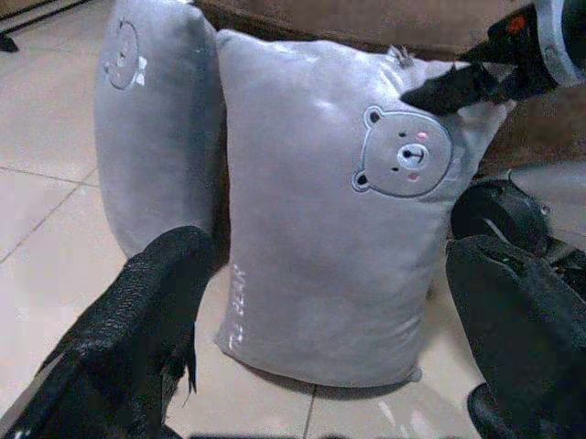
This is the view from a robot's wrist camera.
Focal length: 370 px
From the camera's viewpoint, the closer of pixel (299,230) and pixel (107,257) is pixel (299,230).
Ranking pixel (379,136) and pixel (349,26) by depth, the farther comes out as pixel (349,26).
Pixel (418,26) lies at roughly 36.4cm from the camera.
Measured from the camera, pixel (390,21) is 36.9cm away.
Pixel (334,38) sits 39.2cm from the camera.
